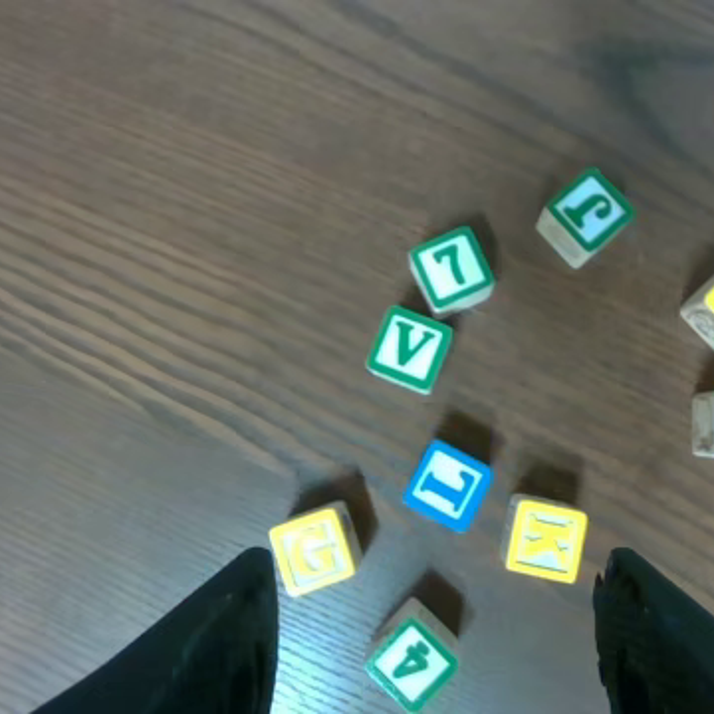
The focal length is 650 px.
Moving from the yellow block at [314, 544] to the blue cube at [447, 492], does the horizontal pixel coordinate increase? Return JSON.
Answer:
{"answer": "yes"}
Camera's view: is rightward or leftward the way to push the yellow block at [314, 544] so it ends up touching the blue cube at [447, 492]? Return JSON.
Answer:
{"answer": "rightward"}
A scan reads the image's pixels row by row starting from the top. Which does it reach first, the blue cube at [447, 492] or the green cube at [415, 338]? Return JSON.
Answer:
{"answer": "the green cube"}
